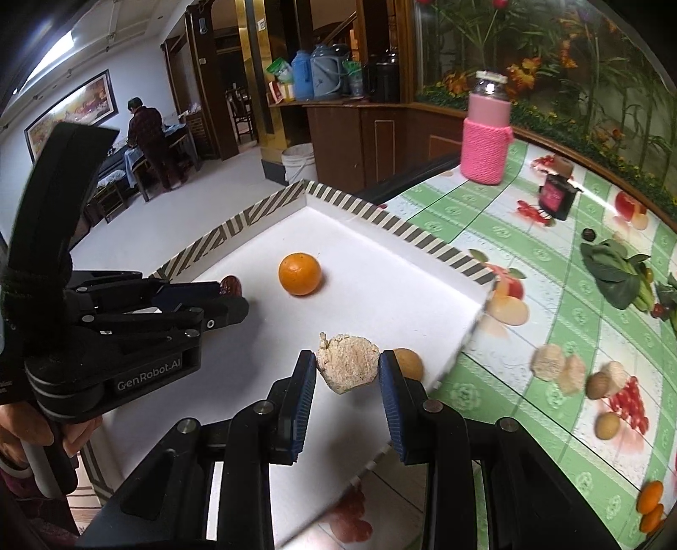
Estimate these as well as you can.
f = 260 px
The distance separating the surface at (212, 199) and the surface at (400, 339) is roughly 98.5 inches.
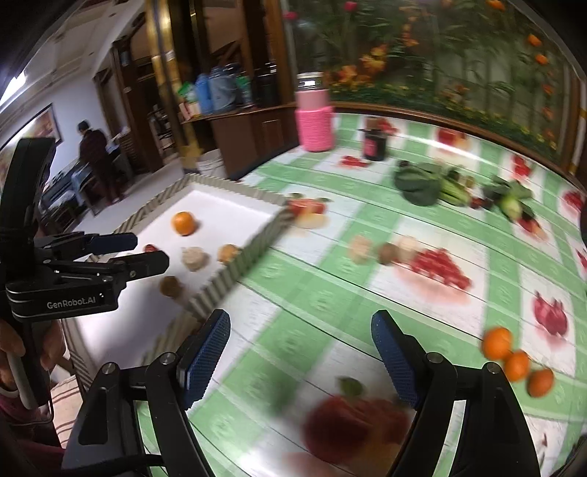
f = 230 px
The distance separating the surface at (331, 437) and the surface at (235, 368) is roughly 3.9 inches.
